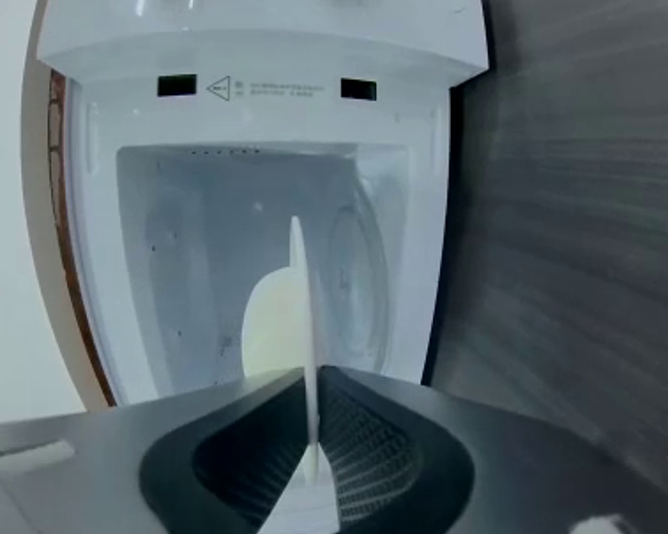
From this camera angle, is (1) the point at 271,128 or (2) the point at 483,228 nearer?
(1) the point at 271,128

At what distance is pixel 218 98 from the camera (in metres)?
0.121

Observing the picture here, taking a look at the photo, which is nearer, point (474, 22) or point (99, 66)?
point (99, 66)

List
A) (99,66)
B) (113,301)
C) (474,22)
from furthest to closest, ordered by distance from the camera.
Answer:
1. (113,301)
2. (474,22)
3. (99,66)

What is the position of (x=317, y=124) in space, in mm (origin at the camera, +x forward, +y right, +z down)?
(141, -9, -82)

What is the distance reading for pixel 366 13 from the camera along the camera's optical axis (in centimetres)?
9.8

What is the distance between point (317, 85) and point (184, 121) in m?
0.078

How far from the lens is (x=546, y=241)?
0.118 metres

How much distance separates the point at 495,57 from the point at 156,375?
0.313 meters

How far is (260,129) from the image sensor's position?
135mm

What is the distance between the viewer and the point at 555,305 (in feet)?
0.377

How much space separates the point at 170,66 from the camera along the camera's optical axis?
0.104 m

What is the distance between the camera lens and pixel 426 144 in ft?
0.518

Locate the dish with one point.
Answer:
(294, 305)

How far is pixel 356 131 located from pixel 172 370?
0.725ft

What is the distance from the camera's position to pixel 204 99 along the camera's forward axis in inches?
4.71

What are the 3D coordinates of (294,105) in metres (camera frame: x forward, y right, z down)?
(0.134, -0.022, -0.091)

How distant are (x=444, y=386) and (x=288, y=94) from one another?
0.237 meters
